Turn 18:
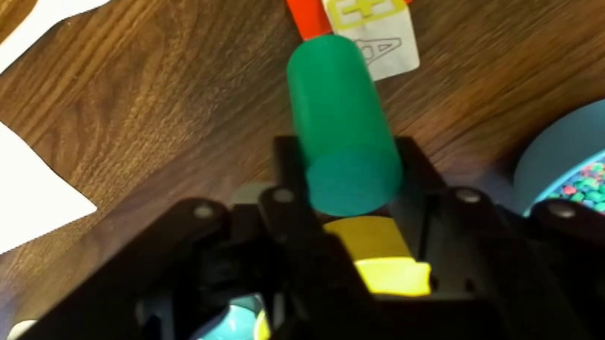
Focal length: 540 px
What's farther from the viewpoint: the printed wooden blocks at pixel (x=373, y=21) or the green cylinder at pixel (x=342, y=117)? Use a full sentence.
Of the printed wooden blocks at pixel (x=373, y=21) and the green cylinder at pixel (x=342, y=117), the one sitting further away is the printed wooden blocks.
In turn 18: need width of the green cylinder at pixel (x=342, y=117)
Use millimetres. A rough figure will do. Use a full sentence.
The estimated width of the green cylinder at pixel (x=342, y=117) is 27 mm.
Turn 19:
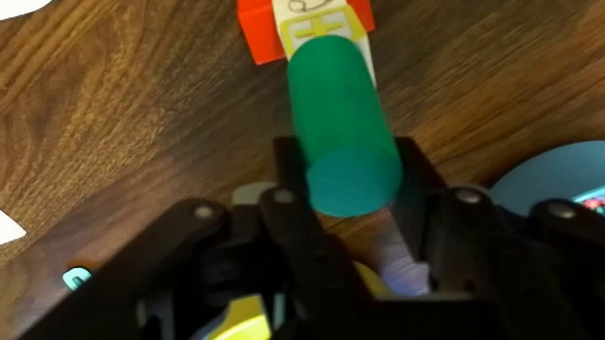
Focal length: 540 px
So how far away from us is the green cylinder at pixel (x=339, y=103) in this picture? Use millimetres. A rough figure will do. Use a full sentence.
The green cylinder at pixel (x=339, y=103) has a depth from the camera of 162 mm.
